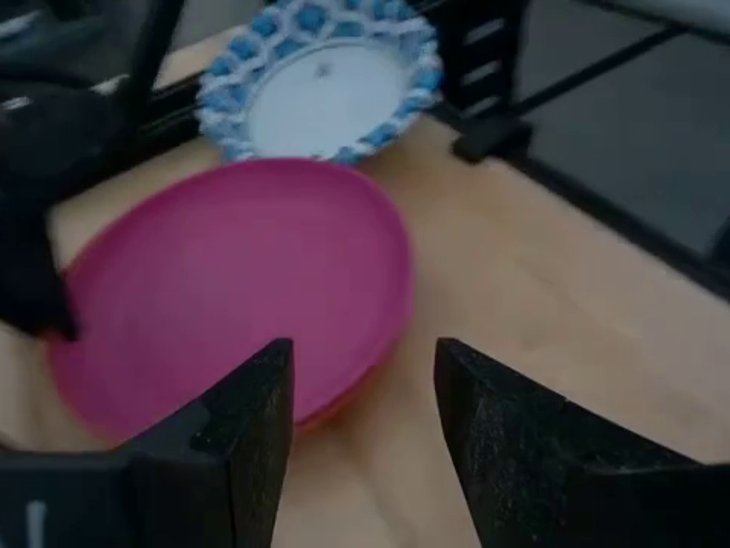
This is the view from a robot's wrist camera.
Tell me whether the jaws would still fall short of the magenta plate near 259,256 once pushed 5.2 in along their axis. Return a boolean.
True
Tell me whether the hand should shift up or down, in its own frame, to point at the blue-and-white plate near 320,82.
Up
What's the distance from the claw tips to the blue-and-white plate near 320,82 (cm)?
36.1 cm
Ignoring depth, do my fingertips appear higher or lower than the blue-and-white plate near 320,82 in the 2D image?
Lower
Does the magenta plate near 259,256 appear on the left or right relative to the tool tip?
Left
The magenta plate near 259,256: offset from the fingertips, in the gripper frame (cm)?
Left: 5.3 cm, then down: 3.4 cm, then forward: 19.0 cm
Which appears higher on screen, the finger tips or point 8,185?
Point 8,185
